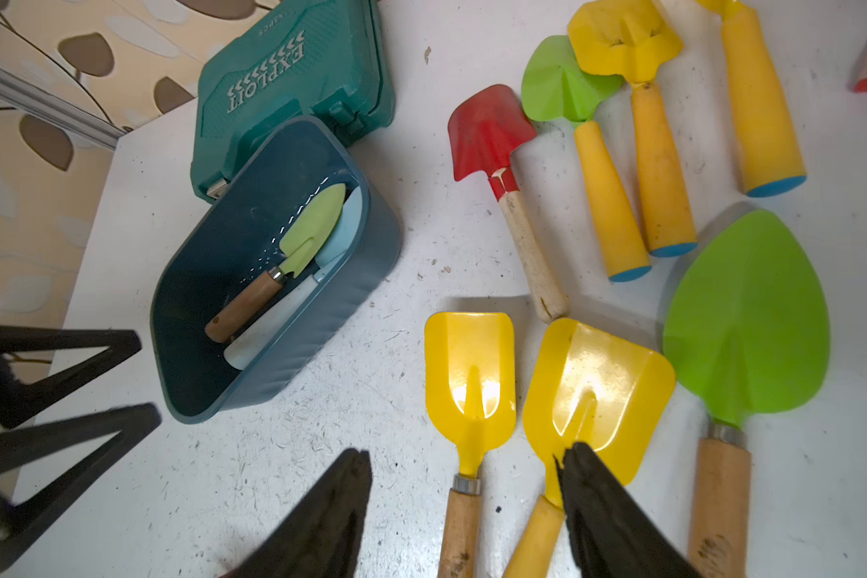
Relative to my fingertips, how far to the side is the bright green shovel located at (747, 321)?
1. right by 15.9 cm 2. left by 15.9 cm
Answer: 1
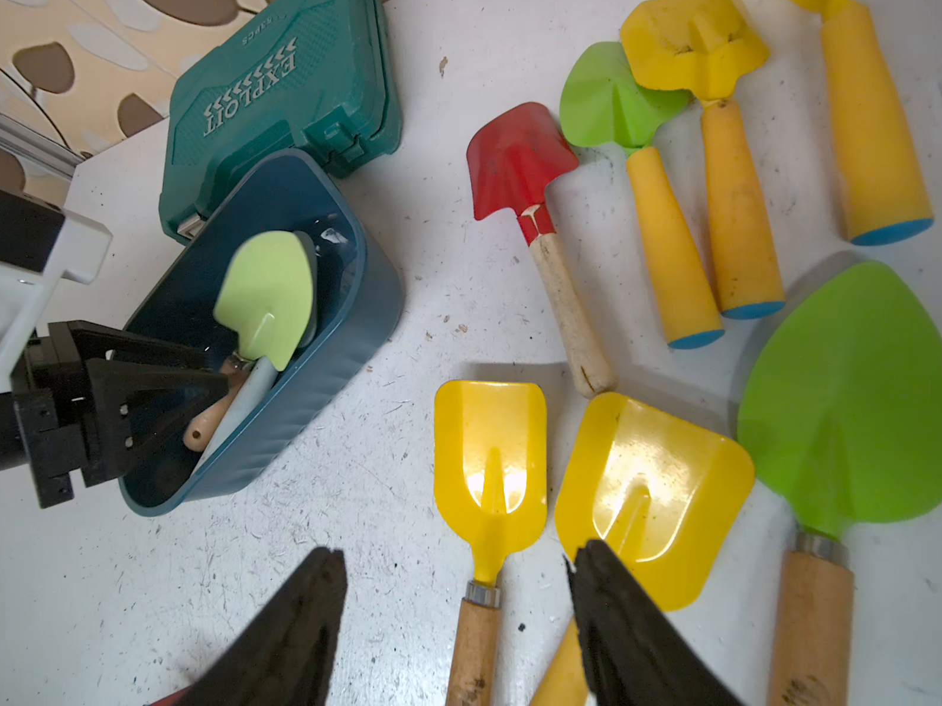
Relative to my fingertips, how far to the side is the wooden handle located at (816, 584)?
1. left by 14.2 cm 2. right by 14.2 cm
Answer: 2
